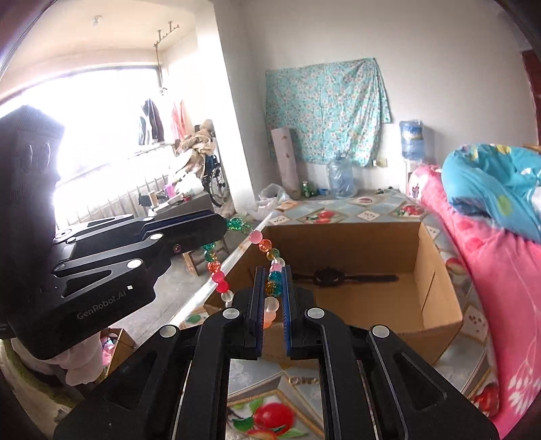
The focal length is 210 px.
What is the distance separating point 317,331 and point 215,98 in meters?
2.147

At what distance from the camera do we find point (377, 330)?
6.9cm

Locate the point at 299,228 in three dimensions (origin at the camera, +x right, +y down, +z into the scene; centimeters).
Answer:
(4.3, 1.2, 40.2)

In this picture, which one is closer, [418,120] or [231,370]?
[231,370]

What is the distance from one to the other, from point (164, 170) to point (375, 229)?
280.6 cm

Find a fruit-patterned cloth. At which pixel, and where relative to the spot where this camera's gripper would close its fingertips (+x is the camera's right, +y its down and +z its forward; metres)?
(342, 210), offset (0.227, -0.078, 0.571)

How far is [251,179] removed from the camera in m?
1.971

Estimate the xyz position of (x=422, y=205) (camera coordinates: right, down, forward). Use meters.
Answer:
(0.527, -0.061, 0.614)

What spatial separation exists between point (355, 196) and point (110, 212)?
278.0 cm

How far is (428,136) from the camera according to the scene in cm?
155.0

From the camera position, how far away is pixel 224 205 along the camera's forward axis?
2263 mm

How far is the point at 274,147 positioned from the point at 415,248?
6.478ft

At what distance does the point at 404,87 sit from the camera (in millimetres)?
1431

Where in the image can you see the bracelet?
(262, 243)

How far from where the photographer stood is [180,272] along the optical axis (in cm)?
140.3

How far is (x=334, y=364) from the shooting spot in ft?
0.179

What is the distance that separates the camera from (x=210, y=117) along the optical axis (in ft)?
7.068

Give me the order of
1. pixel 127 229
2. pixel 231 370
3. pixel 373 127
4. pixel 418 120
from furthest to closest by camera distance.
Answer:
1. pixel 373 127
2. pixel 418 120
3. pixel 231 370
4. pixel 127 229

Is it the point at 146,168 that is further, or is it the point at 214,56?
the point at 146,168

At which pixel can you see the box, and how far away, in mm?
(338,244), 387 mm
